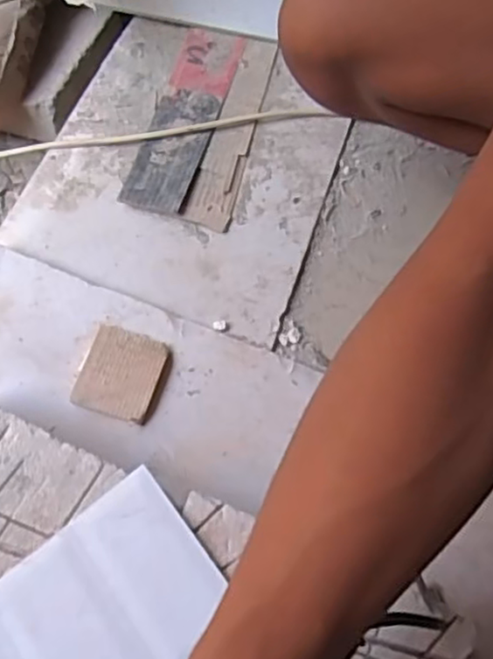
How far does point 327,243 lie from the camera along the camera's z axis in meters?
0.662

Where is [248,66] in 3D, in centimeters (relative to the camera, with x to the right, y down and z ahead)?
(0.3, -31.1, 73.7)

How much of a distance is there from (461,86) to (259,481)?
1.107 ft

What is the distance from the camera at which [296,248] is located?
0.651 metres

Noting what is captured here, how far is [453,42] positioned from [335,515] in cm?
32.7

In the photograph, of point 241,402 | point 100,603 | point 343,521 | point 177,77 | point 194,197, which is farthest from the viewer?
point 177,77

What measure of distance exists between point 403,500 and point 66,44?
0.716 m

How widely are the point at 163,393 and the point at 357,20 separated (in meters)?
0.333

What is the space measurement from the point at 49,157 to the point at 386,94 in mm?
367

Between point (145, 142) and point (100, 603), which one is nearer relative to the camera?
point (100, 603)

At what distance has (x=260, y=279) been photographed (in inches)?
24.78

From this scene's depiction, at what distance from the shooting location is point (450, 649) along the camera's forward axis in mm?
461

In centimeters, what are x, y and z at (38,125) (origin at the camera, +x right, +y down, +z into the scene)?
(-25.9, -25.4, 76.5)

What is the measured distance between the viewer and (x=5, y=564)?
440mm

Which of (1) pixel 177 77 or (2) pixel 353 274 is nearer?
(2) pixel 353 274

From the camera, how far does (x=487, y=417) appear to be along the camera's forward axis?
0.303 m

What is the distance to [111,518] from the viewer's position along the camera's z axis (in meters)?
0.448

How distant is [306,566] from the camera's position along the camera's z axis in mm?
293

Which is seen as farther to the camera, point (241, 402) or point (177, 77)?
point (177, 77)

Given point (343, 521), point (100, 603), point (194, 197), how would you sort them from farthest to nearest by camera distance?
point (194, 197) > point (100, 603) > point (343, 521)

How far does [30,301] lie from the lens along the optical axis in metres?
0.588

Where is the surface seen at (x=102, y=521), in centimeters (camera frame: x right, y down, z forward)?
(-9.5, 11.9, 44.6)

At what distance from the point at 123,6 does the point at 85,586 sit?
64.2 centimetres
